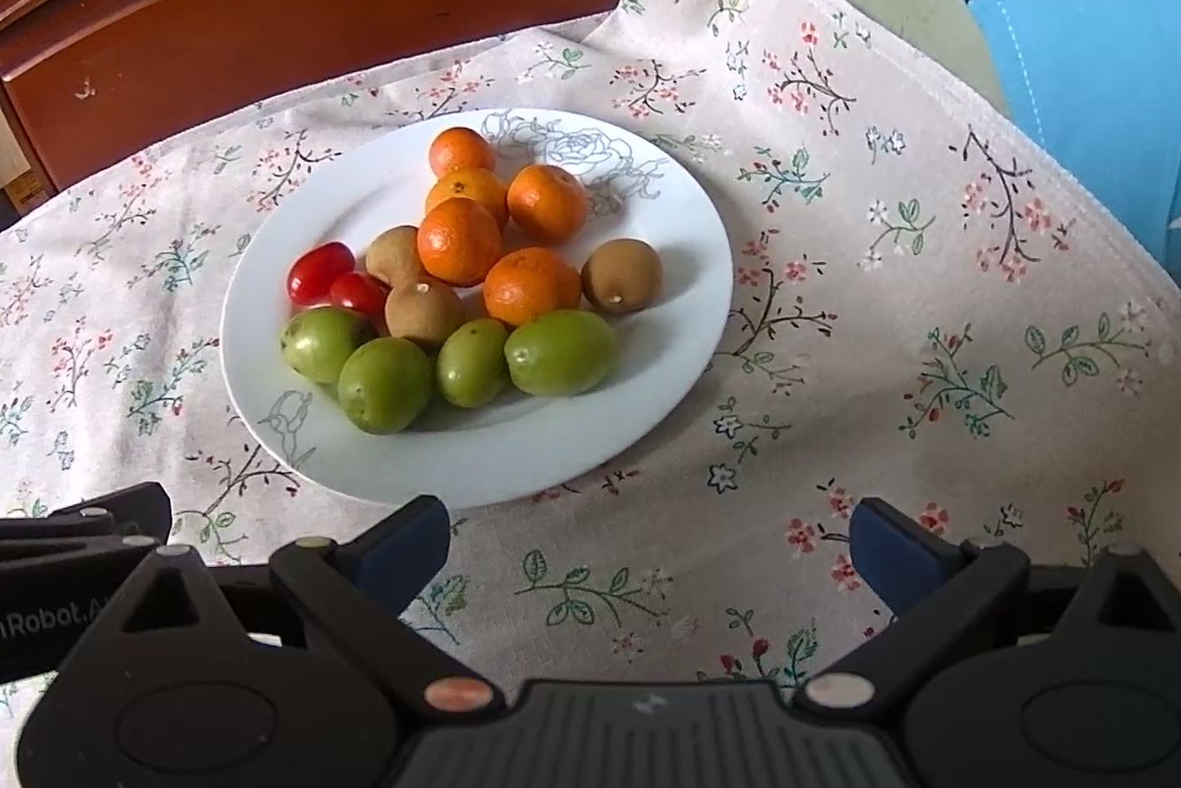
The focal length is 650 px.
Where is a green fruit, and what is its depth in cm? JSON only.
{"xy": [567, 350], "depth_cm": 20.0}
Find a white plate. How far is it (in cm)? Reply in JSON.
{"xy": [514, 448], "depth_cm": 19.9}
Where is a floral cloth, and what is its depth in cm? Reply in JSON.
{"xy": [949, 337], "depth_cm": 21.8}
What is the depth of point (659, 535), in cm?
19.1
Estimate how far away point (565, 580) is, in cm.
18.3
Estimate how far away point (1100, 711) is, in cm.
4.6
